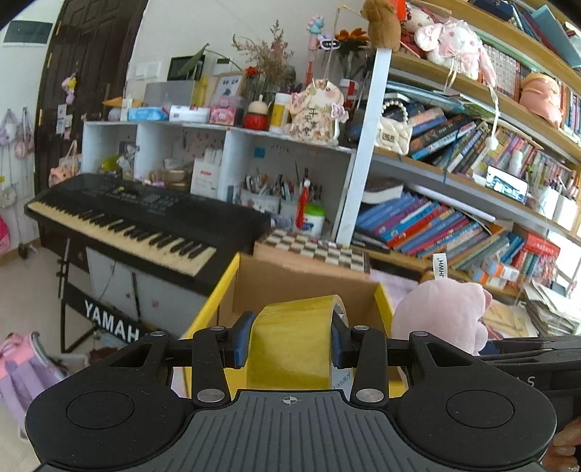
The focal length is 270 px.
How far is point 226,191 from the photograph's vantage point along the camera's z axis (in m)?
0.869

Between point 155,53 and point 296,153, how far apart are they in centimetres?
87.6

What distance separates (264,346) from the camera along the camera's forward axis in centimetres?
11.6

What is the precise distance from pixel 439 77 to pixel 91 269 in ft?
5.447

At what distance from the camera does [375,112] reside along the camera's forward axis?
1.966 feet

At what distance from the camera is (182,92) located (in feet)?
2.946

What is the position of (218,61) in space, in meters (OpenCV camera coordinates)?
(-0.298, -0.766, 0.877)

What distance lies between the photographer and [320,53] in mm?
725

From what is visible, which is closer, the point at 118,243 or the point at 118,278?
the point at 118,243

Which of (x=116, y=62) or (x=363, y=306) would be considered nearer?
(x=363, y=306)

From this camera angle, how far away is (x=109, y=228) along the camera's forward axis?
1.995 ft

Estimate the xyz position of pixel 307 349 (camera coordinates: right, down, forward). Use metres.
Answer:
(0.007, 0.042, 0.110)

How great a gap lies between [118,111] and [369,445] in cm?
125.4

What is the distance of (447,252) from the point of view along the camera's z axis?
763 mm

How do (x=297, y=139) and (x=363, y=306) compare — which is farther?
(x=297, y=139)

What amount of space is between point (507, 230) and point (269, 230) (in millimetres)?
819

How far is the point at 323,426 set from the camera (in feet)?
0.163

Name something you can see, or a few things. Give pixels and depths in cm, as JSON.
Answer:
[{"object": "plush", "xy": [442, 312], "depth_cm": 16.1}, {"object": "black Yamaha keyboard", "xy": [126, 224], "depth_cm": 64.7}]
